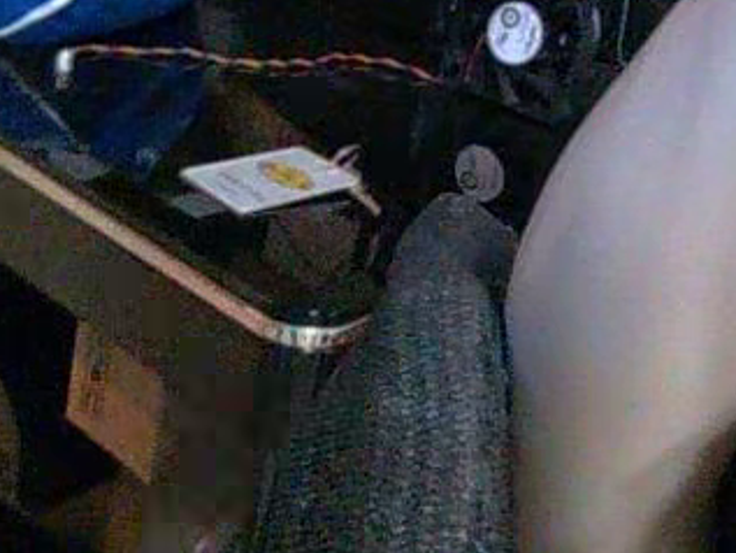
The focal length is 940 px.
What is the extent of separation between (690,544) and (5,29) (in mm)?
624

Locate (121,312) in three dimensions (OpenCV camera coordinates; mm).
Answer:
(-116, 16, 478)

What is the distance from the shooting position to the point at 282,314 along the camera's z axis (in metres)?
0.420

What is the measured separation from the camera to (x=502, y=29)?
0.708 m

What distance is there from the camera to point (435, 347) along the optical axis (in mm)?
68

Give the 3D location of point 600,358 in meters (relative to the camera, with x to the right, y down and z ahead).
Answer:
(0.017, 0.006, 0.067)

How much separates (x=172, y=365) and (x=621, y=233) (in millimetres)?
416

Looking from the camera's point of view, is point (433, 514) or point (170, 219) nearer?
point (433, 514)

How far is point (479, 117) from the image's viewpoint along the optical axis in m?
0.696

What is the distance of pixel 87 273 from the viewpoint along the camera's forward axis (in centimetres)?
48.6

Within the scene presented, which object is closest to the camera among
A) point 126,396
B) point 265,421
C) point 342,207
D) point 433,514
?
point 433,514

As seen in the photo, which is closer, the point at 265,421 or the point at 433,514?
the point at 433,514

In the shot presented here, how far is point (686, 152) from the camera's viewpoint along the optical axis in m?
0.060

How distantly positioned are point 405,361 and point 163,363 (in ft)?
1.356

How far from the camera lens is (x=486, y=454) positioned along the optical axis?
2.45 inches

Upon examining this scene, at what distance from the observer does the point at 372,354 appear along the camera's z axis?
68 mm

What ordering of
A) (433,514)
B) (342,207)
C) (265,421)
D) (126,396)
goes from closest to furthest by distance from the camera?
1. (433,514)
2. (265,421)
3. (342,207)
4. (126,396)

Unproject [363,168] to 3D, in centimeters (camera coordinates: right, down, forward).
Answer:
(-0.2, -6.4, 55.9)

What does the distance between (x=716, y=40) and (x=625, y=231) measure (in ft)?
0.047

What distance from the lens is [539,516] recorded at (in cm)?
7.6

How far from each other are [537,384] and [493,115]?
653 mm

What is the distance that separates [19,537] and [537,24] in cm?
67.8

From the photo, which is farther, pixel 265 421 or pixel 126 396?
pixel 126 396
